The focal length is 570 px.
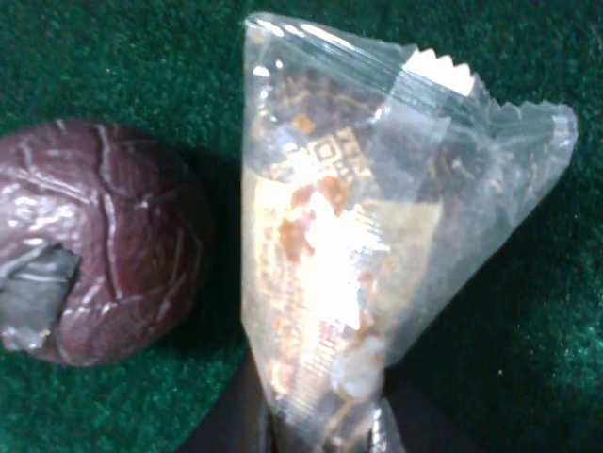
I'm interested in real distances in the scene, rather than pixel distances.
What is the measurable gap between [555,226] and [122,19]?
13.1 cm

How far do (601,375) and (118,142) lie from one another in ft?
0.42

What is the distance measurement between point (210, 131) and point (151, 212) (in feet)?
0.16

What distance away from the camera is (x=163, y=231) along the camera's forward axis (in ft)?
0.40

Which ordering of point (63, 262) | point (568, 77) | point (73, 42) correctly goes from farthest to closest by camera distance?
1. point (73, 42)
2. point (568, 77)
3. point (63, 262)

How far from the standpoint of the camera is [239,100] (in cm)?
15.8

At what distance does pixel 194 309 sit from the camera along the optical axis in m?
0.16

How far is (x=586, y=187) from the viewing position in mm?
142

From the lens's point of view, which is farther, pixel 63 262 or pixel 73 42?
pixel 73 42

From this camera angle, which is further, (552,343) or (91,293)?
(552,343)

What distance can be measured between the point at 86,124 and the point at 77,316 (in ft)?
0.14

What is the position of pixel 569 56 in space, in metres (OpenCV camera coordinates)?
(0.067, -0.043, 0.142)

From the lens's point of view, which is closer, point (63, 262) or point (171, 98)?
point (63, 262)

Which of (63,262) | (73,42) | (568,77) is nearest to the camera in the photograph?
(63,262)

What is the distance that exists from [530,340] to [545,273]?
17 millimetres

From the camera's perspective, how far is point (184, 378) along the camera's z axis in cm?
16.2

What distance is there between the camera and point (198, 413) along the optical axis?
16.2 centimetres

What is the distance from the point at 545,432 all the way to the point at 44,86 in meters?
0.17

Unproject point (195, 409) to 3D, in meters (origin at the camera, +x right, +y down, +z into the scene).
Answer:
(-0.030, 0.051, 0.162)

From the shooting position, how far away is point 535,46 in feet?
0.47

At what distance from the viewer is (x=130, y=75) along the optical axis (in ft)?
0.54

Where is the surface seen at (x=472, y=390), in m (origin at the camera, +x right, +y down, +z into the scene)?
(0.045, 0.041, 0.148)

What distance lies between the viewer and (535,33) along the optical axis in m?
0.14
